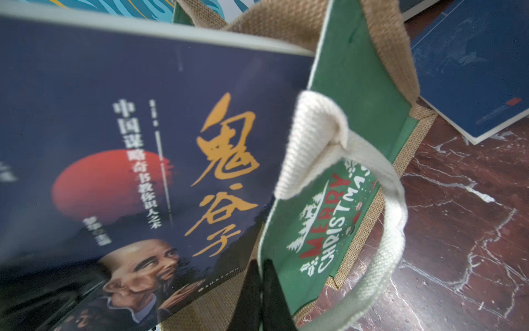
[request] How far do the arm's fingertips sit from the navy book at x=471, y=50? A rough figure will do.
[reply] Around 0.29 m, I'd say.
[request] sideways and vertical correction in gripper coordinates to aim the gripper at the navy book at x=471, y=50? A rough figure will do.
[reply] Move 0.22 m to the right and 0.10 m up.
